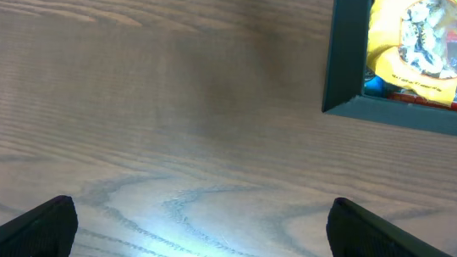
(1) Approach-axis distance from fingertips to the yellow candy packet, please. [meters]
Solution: 0.206
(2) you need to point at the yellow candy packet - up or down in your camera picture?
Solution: up
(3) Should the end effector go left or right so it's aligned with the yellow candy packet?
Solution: right
